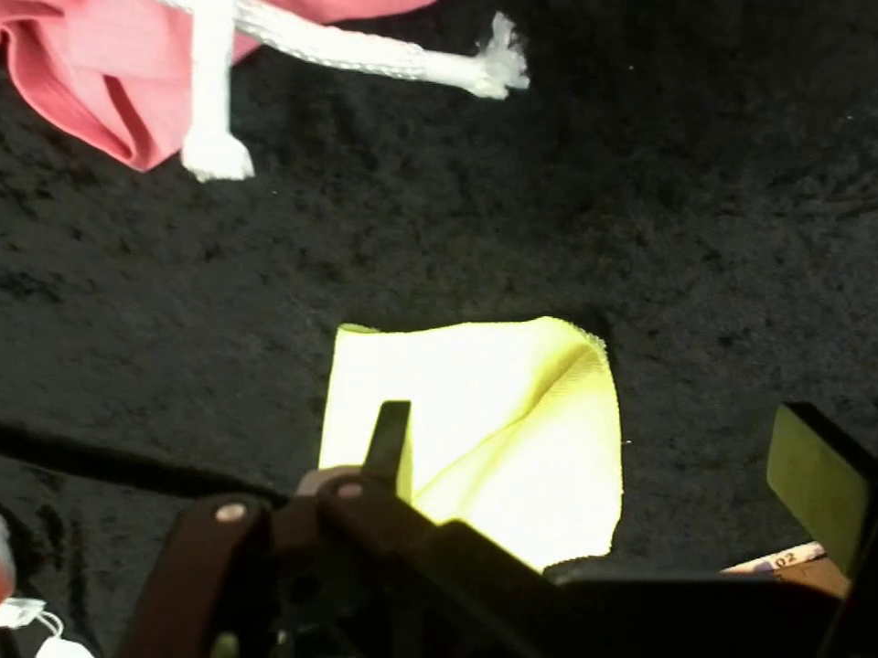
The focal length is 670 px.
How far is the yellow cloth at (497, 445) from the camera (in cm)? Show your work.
Actual size ≈ 15.0 cm
Edges: (321, 451), (620, 441)
Apparent size = sqrt((620 - 321)^2 + (451 - 441)^2) = 299 px
Depth = focal length * actual size / apparent size = 670 * 15.0 / 299 = 33.6 cm
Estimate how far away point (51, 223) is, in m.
0.31
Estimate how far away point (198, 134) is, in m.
0.28
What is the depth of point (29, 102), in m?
0.29
